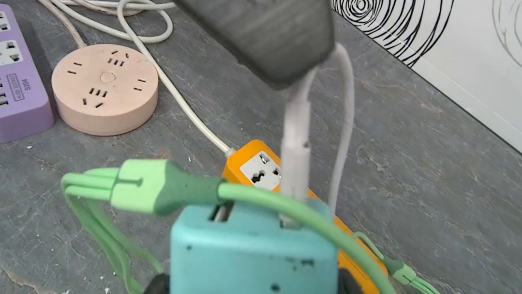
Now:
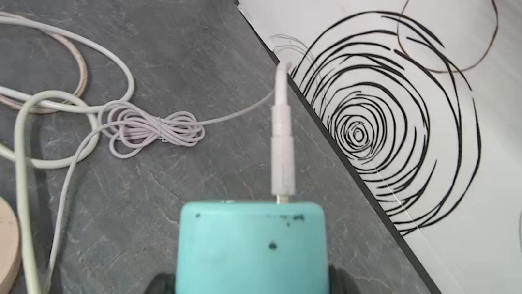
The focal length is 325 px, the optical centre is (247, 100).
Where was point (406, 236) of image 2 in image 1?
[413, 66]
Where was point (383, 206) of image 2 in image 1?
[391, 51]
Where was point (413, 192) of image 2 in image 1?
[412, 30]
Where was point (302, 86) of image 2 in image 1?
out of view
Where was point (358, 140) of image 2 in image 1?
[361, 8]
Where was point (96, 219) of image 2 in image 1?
[192, 67]
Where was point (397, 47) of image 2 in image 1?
out of view
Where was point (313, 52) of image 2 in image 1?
out of view
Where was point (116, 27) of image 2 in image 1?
out of view
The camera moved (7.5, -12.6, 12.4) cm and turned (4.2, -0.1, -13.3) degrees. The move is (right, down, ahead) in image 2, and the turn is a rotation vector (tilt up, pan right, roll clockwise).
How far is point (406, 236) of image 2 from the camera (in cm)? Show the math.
Match in image 1: (413, 66)
Lens distortion: small, but non-square pixels can throw off triangulation
Depth: about 46.5 cm
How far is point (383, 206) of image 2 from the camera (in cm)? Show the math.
Match in image 1: (391, 51)
Lens distortion: small, but non-square pixels can throw off triangulation
Depth: about 48.9 cm
